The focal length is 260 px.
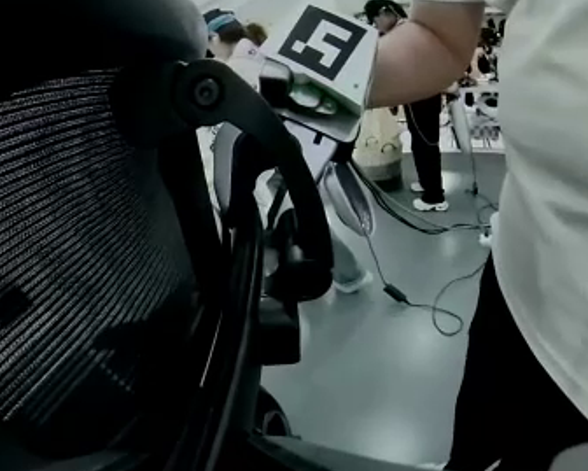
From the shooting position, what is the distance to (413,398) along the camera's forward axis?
100.2cm

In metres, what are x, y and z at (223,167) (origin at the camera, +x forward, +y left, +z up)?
(0.243, 0.062, 0.065)

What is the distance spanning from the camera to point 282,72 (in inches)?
8.25

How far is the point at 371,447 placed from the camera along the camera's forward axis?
0.84 metres

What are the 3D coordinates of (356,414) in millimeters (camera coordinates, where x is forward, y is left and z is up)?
(976, -305, -704)

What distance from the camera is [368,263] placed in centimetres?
183.1

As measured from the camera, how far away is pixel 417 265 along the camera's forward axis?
1.75 meters

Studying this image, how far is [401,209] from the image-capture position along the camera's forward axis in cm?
237.1

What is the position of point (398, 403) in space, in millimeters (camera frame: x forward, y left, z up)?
(993, -478, -652)

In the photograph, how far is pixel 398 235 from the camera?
2.07m

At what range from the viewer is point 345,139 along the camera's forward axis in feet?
0.78

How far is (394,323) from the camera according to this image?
1.38 meters
